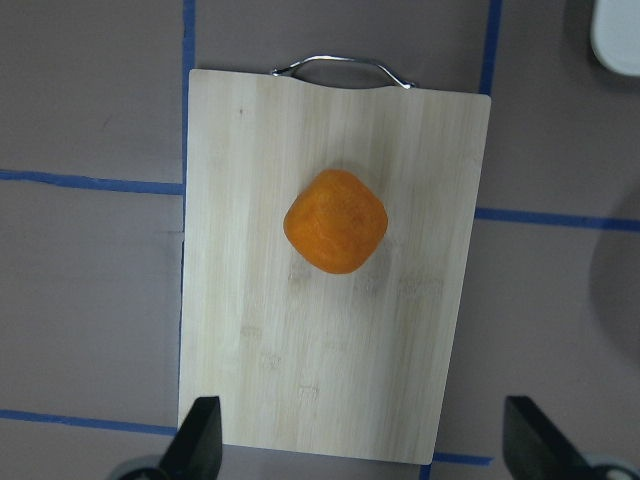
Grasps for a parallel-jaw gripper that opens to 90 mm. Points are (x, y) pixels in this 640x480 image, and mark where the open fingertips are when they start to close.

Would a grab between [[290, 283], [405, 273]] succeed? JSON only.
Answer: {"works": false, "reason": "slips"}

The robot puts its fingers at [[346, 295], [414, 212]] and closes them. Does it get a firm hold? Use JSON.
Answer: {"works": false, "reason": "slips"}

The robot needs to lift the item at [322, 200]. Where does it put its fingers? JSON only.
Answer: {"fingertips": [[292, 180], [379, 261]]}

